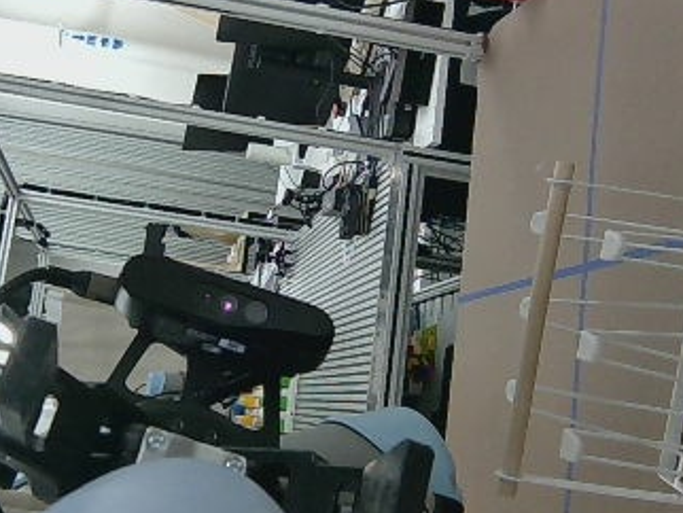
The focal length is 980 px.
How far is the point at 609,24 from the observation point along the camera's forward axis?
1.088 metres

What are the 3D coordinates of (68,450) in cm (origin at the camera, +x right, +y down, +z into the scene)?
(-8.3, 5.9, 29.5)

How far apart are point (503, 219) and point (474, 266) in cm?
11.2

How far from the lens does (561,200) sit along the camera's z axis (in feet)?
2.377

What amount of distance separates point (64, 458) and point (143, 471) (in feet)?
0.396

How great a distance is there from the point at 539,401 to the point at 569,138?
0.304 metres

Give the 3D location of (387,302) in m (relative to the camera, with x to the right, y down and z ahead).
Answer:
(0.093, 0.094, 2.035)

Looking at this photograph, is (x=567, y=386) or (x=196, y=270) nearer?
(x=196, y=270)

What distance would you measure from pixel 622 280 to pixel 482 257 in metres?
0.406

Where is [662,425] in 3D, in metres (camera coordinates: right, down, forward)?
(0.277, 0.146, 0.875)

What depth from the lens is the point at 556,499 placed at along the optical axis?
105.7cm

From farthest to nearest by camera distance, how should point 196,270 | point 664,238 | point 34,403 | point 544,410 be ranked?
1. point 544,410
2. point 664,238
3. point 196,270
4. point 34,403

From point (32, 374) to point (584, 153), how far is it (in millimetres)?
921

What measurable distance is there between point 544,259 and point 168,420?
449 mm

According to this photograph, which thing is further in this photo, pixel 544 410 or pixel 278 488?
pixel 544 410

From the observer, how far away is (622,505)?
0.925m

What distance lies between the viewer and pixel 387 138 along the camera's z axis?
224.2 cm

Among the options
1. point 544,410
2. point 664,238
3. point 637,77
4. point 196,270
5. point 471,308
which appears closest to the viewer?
point 196,270

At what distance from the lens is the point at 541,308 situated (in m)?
0.734

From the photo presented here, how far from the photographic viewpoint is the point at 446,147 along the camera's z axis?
82.51 inches

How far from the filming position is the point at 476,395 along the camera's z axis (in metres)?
1.337

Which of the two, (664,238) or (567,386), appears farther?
(567,386)

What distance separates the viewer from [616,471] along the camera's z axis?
3.073 ft
